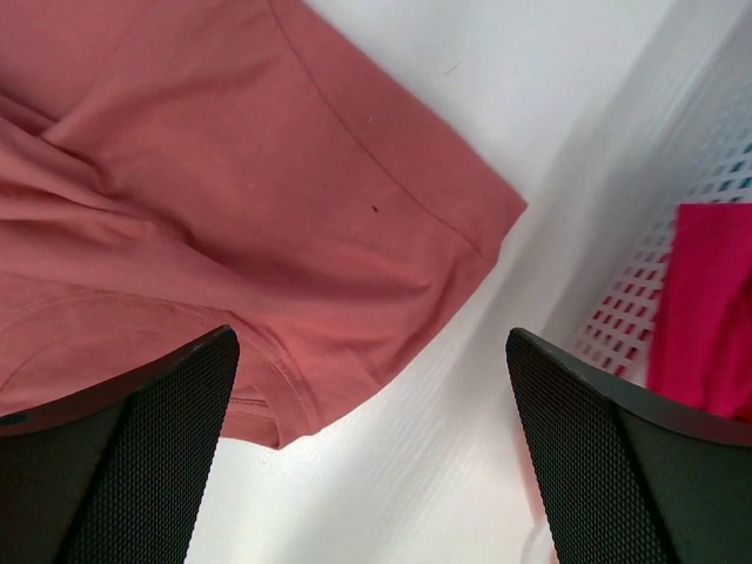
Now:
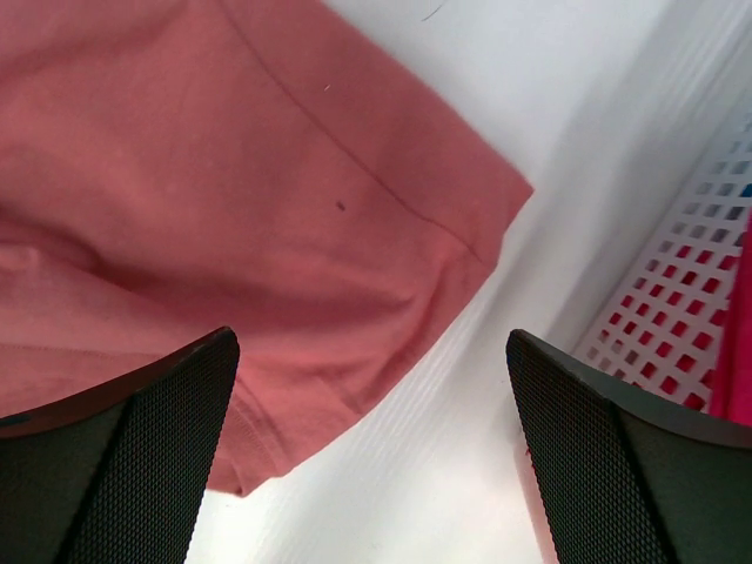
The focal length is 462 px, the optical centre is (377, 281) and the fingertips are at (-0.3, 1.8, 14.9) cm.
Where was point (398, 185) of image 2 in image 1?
[420, 194]
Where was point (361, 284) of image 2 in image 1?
[388, 271]
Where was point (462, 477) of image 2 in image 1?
[465, 463]
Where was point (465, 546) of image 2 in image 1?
[469, 532]
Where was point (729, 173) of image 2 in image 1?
[697, 194]
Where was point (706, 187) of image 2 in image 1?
[672, 207]
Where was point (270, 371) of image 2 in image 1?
[309, 341]
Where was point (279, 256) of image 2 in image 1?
[325, 244]
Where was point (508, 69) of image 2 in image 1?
[508, 112]
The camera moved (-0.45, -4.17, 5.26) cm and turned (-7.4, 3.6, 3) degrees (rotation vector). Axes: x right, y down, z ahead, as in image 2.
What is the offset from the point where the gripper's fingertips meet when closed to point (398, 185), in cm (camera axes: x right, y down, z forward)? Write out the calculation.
In image 1: (420, 194)
Lens distortion: small
Without the rotation = (420, 194) rotated by (7.4, -3.6, -3) degrees = (385, 129)
Shift in y = 129 - 185 = -56 px
Pixels from centre = 129 - 281 = -152 px
Depth = (focal length · move down - pixels from centre · move ahead) / shift = (462 · (-4.17) - (-152) · 5.26) / (-56) = (-1926.54 - (-799.52)) / (-56) = -1127.02 / (-56) = 20.1 cm
Right of the camera = (x - centre x) · depth / focal length = (398 - 377) · 20.1 / 462 = 0.9 cm
Down from the camera = (y - centre y) · depth / focal length = (185 - 281) · 20.1 / 462 = -4.2 cm
From the fingertips = (right, down, depth) - fingertips = (0.9, -4.2, 20.1) - (-0.3, 1.8, 14.9) = (1.2, -6.0, 5.2) cm
Between the fingers? no
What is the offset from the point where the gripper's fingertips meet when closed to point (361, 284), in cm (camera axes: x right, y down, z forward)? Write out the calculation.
In image 1: (388, 271)
Lens distortion: small
Without the rotation = (388, 271) rotated by (7.4, -3.6, -3) degrees = (357, 211)
Shift in y = 211 - 284 = -73 px
Pixels from centre = 211 - 281 = -70 px
Depth = (focal length · move down - pixels from centre · move ahead) / shift = (462 · (-4.17) - (-70) · 5.26) / (-73) = (-1926.54 - (-368.2)) / (-73) = -1558.34 / (-73) = 21.3 cm
Right of the camera = (x - centre x) · depth / focal length = (361 - 377) · 21.3 / 462 = -0.7 cm
Down from the camera = (y - centre y) · depth / focal length = (284 - 281) · 21.3 / 462 = 0.1 cm
From the fingertips = (right, down, depth) - fingertips = (-0.7, 0.1, 21.3) - (-0.3, 1.8, 14.9) = (-0.4, -1.7, 6.4) cm
Between the fingers? no
